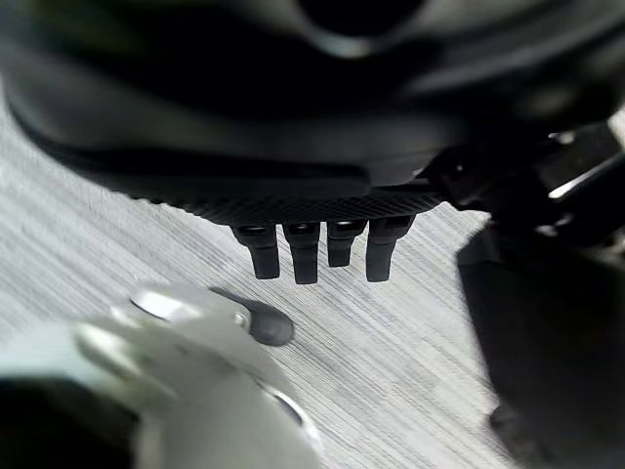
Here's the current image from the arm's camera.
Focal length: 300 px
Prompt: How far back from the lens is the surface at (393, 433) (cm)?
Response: Approx. 58.7 cm.

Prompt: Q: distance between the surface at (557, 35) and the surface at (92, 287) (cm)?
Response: Approx. 68.0 cm.

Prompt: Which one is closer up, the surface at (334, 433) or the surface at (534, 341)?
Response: The surface at (534, 341).

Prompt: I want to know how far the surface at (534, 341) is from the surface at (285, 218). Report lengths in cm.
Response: Approx. 7.1 cm.

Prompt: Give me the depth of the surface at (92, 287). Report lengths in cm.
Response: Approx. 53.5 cm.

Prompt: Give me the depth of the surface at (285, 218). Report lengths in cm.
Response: Approx. 9.1 cm.

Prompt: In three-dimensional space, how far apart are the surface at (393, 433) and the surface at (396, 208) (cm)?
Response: Approx. 64.2 cm.

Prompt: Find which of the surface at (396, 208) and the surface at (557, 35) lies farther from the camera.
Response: The surface at (396, 208).

